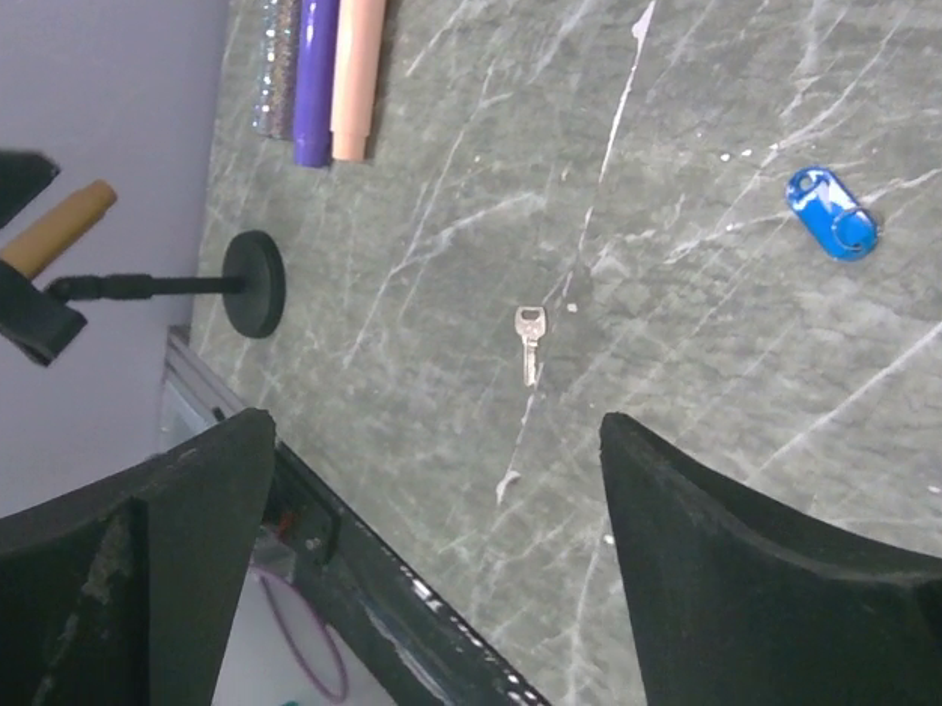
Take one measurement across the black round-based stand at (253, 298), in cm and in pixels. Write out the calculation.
True size: about 10.7 cm
Endpoints: (253, 231), (253, 337)
Size in pixels = 337 - 231 = 106 px
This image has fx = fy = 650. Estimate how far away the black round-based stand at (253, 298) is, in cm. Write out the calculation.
Distance from the camera = focal length * true size / size in pixels = 650 * 10.7 / 106 = 65.6 cm
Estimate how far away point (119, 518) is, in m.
0.085
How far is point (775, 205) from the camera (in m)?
0.316
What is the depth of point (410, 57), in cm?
49.1
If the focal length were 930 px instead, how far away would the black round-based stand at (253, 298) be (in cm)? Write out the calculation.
Distance from the camera = focal length * true size / size in pixels = 930 * 10.7 / 106 = 93.9 cm
